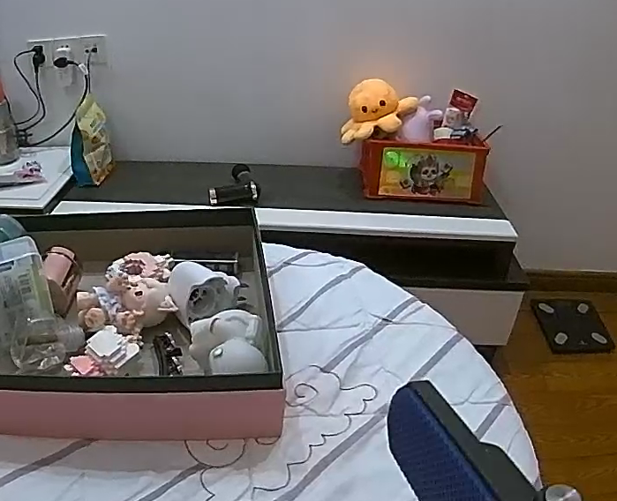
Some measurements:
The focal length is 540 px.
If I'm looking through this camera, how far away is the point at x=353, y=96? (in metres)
Close to 1.363 metres.
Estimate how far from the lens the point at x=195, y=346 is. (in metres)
Approximately 0.378 metres.
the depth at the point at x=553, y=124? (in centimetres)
152.9 centimetres, roughly.
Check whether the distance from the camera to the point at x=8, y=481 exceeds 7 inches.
yes
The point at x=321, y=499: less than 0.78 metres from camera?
yes
